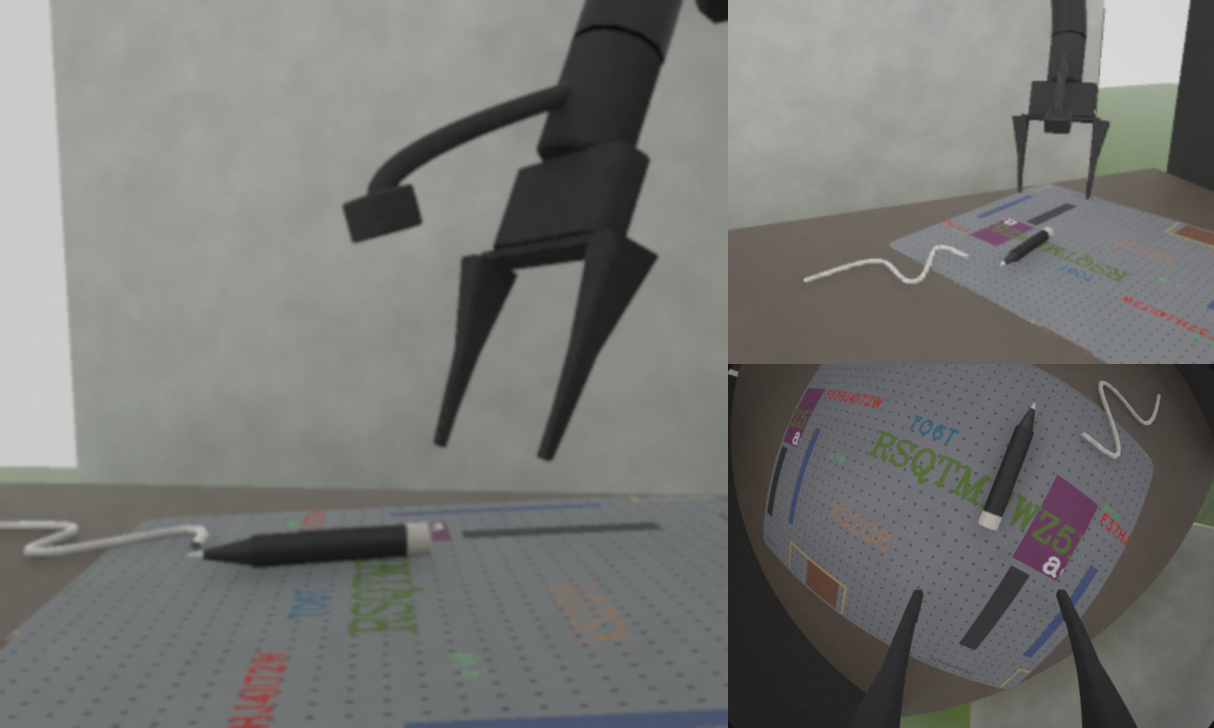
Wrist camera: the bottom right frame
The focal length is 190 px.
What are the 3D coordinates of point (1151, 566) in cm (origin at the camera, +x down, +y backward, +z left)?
(2.9, -17.8, -26.2)

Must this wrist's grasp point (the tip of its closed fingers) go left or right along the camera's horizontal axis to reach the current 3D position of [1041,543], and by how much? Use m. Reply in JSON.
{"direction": "right", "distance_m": 0.055}

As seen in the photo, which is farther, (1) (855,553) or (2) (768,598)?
(2) (768,598)

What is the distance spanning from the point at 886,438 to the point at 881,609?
19.8cm

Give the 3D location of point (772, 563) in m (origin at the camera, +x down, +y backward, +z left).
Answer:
(0.034, -0.205, 0.374)

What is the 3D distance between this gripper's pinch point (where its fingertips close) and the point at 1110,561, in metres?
0.158

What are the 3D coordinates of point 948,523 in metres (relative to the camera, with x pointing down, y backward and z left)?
(-0.021, -0.177, 0.022)

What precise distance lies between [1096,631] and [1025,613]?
122mm

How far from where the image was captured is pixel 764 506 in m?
0.181

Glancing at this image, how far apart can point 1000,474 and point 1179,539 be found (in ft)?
1.052

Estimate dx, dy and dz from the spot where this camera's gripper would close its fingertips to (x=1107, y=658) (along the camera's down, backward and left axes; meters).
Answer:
(0.259, -0.196, -0.340)

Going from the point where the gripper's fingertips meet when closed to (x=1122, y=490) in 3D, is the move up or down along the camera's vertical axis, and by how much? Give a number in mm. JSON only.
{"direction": "up", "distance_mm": 100}

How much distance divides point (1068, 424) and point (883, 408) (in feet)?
0.656

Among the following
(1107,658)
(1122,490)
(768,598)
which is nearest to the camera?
(1122,490)

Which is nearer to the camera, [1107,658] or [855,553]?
[855,553]

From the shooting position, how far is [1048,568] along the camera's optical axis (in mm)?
183

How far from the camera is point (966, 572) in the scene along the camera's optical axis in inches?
7.38

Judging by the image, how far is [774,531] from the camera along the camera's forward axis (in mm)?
190

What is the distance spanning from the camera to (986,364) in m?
0.135

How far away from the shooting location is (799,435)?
0.506ft

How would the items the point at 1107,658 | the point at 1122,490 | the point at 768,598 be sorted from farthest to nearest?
the point at 1107,658, the point at 768,598, the point at 1122,490

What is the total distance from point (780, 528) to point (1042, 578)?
0.389m

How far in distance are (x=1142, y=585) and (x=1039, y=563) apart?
18.4 cm

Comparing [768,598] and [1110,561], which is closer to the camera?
[1110,561]

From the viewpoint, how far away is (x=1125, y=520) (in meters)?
0.167

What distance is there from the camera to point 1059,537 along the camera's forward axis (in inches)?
6.90

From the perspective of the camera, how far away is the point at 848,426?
154 mm
